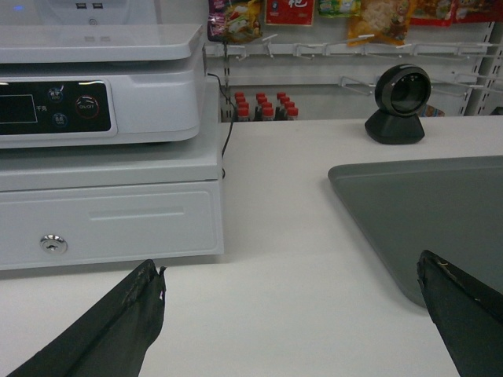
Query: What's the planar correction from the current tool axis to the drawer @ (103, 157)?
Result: Left: 0.138 meters, then down: 0.041 meters
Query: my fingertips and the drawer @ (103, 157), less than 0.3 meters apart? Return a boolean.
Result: True
